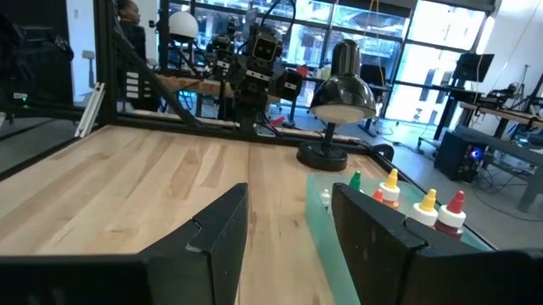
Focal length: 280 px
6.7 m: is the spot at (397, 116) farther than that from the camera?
No

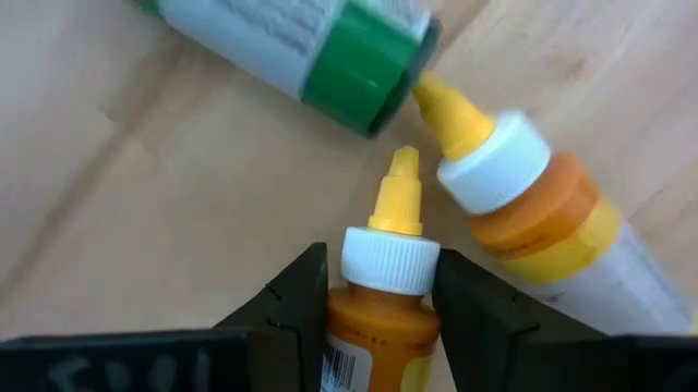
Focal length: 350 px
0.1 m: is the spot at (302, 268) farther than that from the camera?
No

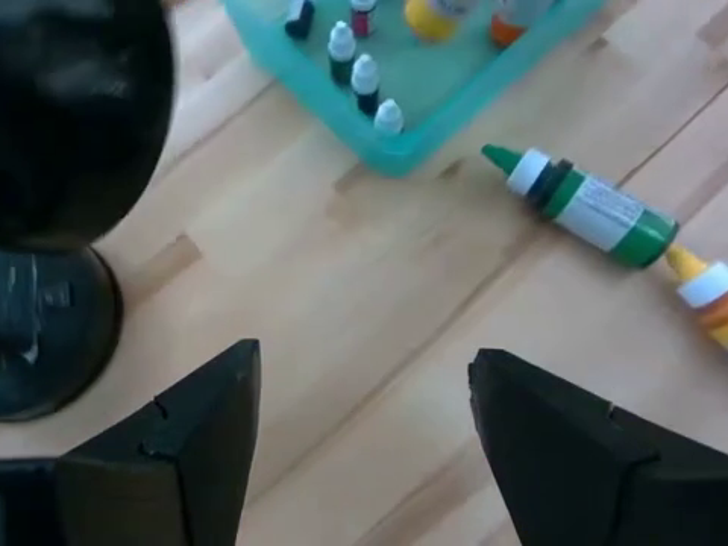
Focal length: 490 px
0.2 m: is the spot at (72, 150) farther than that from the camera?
No

